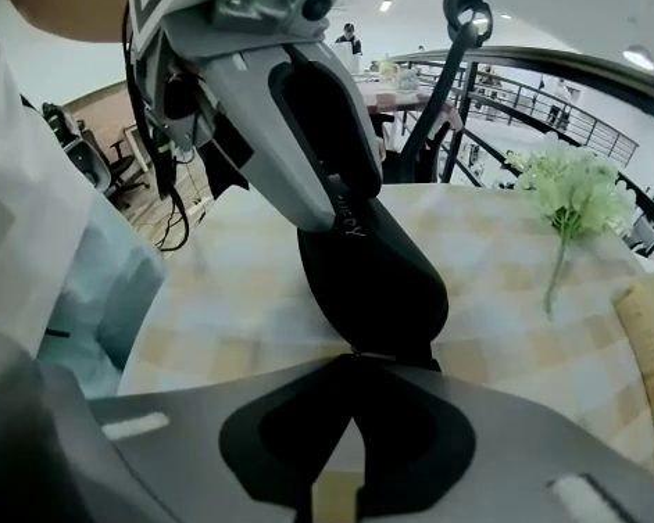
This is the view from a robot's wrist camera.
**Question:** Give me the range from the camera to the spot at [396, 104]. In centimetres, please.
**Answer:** 72.6 centimetres

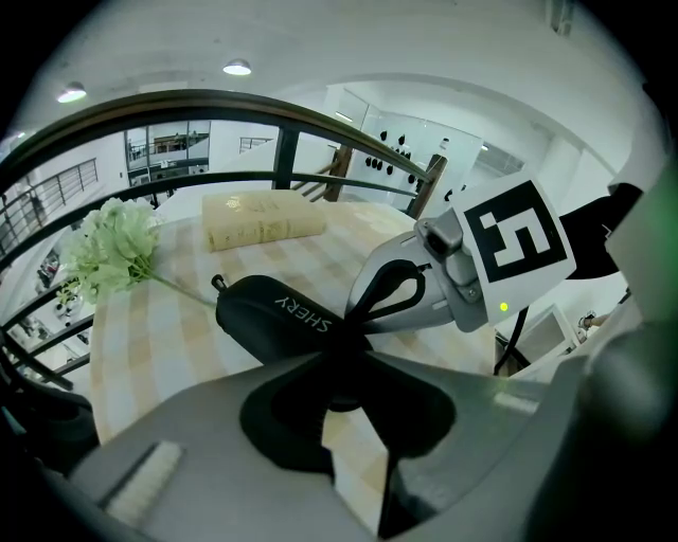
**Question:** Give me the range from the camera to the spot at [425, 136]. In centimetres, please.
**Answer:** 248.2 centimetres

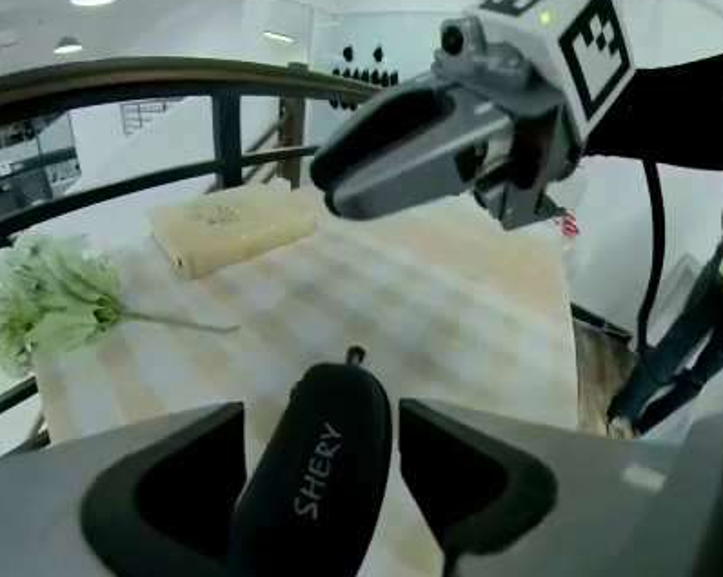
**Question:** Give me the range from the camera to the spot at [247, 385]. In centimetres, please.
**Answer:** 20.8 centimetres

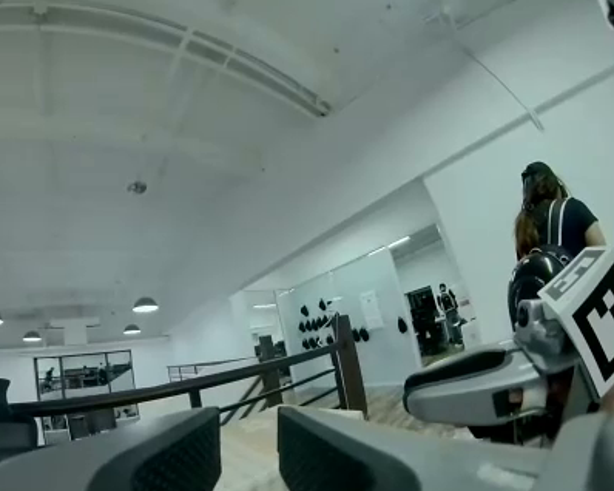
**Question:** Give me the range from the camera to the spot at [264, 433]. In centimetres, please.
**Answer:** 82.3 centimetres

